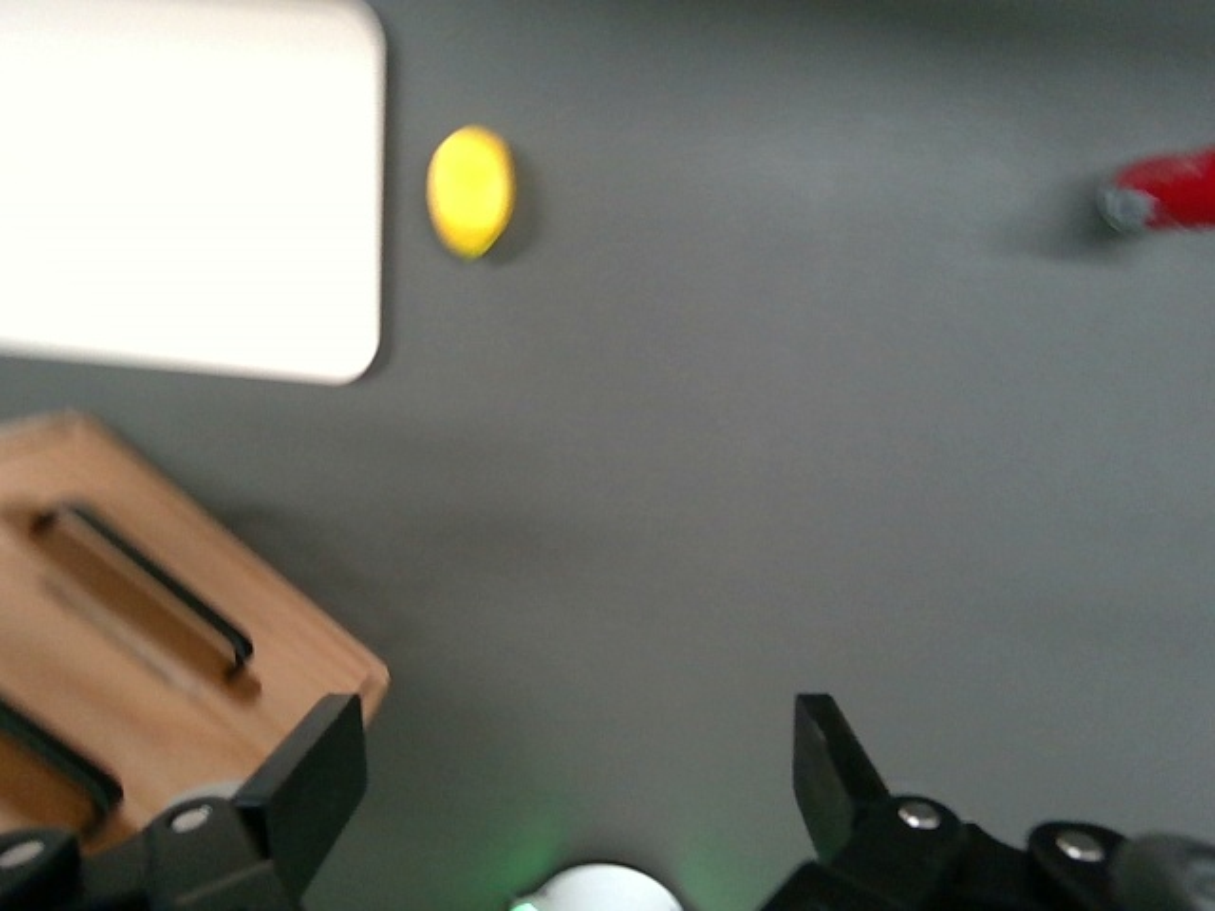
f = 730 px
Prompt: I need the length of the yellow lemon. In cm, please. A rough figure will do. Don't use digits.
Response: Nine centimetres

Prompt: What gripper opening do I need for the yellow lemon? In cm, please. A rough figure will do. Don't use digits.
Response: Six centimetres

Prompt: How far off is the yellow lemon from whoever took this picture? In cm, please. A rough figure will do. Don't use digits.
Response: Fifty centimetres

